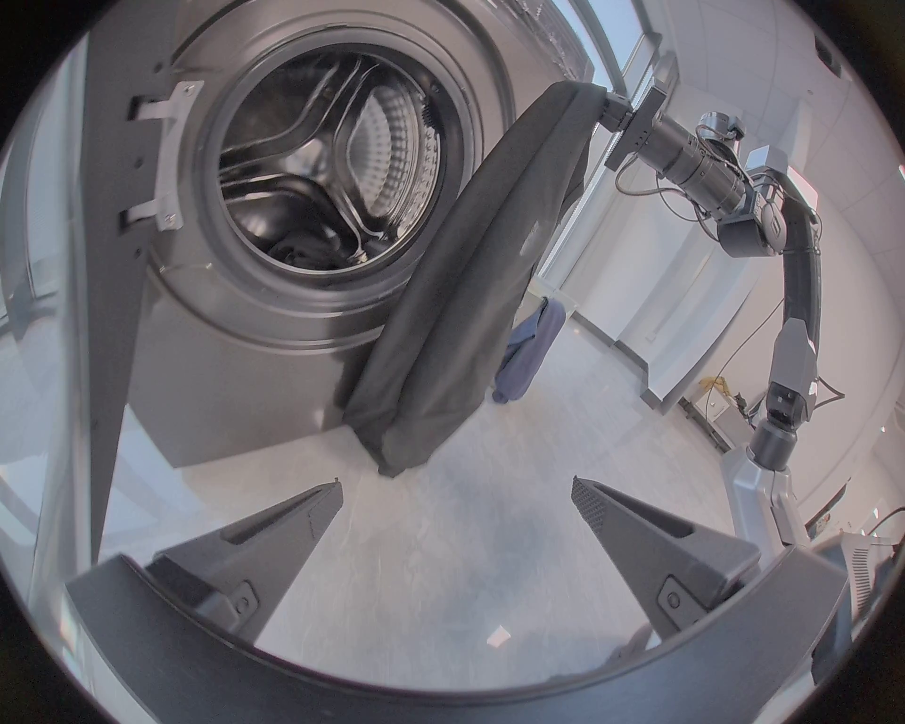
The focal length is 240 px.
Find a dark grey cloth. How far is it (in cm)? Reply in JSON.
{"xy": [435, 358], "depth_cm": 29.5}
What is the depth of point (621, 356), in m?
2.20
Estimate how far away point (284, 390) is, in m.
0.33
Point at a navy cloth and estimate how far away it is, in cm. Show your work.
Location: (532, 338)
Edge pixels: (496, 402), (554, 299)
Apparent size = √((554 - 496)² + (402 - 299)²) = 118 px
Actual size ≈ 35.2 cm
Depth = focal length × actual size / apparent size = 240 × 35.2 / 118 = 71.6 cm
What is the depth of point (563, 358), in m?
1.39
